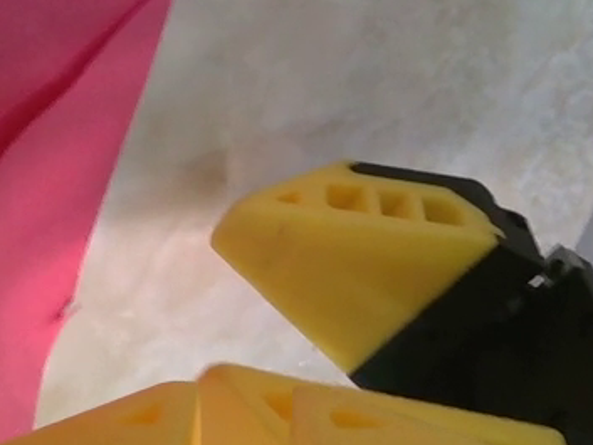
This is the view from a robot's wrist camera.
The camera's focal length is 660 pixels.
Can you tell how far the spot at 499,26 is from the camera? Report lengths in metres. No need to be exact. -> approximately 0.26m
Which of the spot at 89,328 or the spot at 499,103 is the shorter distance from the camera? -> the spot at 89,328
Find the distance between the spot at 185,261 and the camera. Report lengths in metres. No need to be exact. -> approximately 0.18m
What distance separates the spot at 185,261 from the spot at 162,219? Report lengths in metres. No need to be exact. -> approximately 0.02m
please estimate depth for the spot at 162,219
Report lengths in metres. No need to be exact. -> approximately 0.16m
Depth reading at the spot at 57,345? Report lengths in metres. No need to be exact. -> approximately 0.16m
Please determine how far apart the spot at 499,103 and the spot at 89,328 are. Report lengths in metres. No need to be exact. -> approximately 0.21m
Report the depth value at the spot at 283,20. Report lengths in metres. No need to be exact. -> approximately 0.16m
